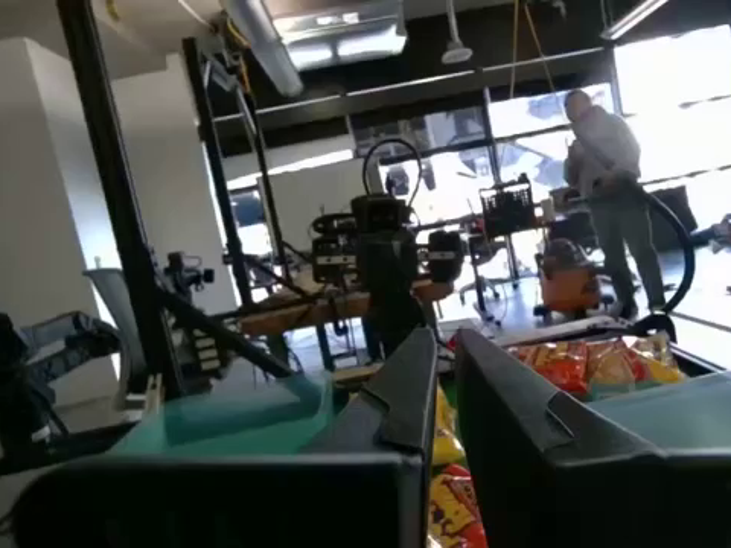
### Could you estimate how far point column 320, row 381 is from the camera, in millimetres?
672 millimetres

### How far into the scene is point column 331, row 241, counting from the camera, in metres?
0.621 metres

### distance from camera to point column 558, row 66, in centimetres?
467.7 centimetres

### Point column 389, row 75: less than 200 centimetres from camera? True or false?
false

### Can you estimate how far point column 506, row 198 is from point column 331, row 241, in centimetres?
326.8 centimetres

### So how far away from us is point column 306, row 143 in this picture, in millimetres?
4824 millimetres

